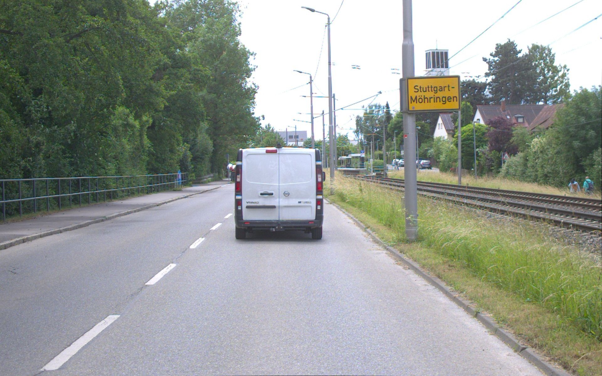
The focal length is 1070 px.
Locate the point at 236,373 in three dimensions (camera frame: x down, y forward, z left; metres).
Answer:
(1.38, 7.87, 0.46)

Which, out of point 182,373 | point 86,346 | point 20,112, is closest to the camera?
point 182,373

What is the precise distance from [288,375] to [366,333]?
7.04 feet

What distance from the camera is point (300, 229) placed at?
70.0ft

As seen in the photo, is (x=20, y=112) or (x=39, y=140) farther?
(x=20, y=112)

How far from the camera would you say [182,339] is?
9.63 meters

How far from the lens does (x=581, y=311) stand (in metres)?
9.39

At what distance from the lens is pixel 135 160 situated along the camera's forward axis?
55350 millimetres

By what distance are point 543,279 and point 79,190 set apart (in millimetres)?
30899

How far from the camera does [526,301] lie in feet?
36.3

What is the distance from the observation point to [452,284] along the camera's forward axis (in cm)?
1355

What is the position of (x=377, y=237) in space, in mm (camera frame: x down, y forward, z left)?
(1186, 23843, -1729)

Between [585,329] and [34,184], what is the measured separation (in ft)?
89.9

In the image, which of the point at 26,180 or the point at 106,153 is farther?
the point at 106,153

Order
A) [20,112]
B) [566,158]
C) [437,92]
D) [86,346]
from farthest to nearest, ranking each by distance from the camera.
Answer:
[566,158] > [20,112] > [437,92] > [86,346]

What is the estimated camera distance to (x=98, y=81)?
34.4 meters

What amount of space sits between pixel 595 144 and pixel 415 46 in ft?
181

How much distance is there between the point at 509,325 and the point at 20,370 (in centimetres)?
438

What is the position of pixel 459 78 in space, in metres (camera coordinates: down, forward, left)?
(-1.94, 19.84, -2.96)

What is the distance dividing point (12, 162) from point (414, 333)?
26325 millimetres

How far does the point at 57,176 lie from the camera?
39.4 metres

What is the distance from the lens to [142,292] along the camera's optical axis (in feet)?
43.6

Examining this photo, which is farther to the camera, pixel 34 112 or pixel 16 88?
pixel 16 88
